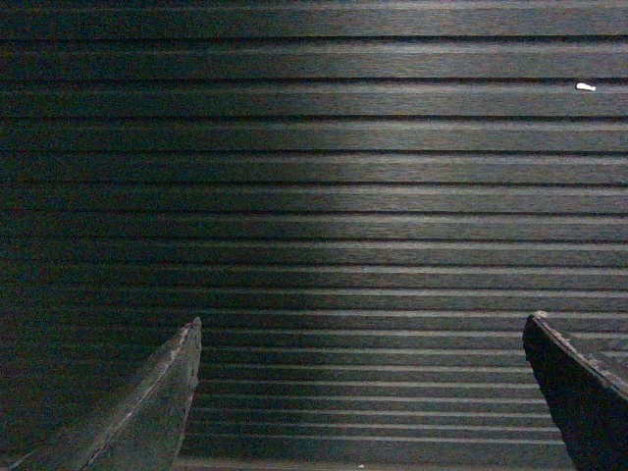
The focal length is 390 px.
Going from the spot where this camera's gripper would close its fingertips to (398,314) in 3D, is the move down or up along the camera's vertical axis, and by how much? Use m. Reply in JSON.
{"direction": "down", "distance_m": 0.037}

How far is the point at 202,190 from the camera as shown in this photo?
280 mm

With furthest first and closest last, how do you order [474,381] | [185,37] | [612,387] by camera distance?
1. [474,381]
2. [185,37]
3. [612,387]

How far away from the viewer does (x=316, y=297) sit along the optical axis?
0.329m

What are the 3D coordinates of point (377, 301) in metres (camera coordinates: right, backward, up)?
(0.045, -0.329, -0.048)

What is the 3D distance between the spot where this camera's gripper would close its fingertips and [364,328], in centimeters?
24.9

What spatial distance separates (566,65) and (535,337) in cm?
21.8

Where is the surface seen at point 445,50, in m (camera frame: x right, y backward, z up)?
(0.074, -0.237, 0.116)

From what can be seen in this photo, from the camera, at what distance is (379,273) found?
0.315 metres

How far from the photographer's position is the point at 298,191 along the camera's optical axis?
0.277m

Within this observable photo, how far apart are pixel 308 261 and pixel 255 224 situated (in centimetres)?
5.1

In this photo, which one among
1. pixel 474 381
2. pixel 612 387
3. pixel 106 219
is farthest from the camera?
pixel 474 381

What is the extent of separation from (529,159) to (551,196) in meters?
0.034

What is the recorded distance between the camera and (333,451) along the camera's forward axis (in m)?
0.437

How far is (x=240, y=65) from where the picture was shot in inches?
9.43

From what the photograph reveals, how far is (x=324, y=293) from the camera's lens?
326 mm

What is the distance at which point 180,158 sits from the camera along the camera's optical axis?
10.55 inches

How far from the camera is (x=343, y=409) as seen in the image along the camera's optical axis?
0.399 metres

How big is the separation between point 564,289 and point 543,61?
0.177 m

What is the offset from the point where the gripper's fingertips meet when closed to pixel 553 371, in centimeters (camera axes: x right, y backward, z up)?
(4.0, 1.7, -0.4)

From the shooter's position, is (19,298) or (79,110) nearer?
(79,110)

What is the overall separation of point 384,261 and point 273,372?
0.158m

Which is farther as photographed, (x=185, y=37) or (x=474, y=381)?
(x=474, y=381)

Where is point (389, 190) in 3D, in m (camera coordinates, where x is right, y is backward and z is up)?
(0.047, -0.278, 0.037)

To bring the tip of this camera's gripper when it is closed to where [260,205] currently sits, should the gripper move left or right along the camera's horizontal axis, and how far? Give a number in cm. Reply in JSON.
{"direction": "left", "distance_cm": 5.3}

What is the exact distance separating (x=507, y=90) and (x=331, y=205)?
0.436 feet

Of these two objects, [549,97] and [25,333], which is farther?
[25,333]
